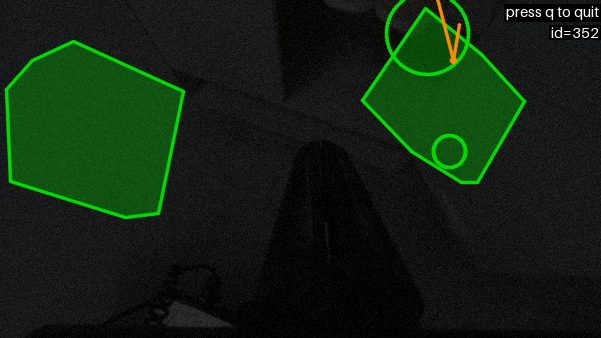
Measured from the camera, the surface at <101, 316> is 65 centimeters away.
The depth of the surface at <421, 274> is 64 centimeters.
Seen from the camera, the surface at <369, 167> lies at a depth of 71 centimeters.
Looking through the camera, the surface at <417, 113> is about 61 centimeters away.
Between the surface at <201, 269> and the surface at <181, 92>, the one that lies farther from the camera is the surface at <181, 92>.
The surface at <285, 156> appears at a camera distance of 72 centimeters.
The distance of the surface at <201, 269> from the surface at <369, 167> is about 44 centimeters.
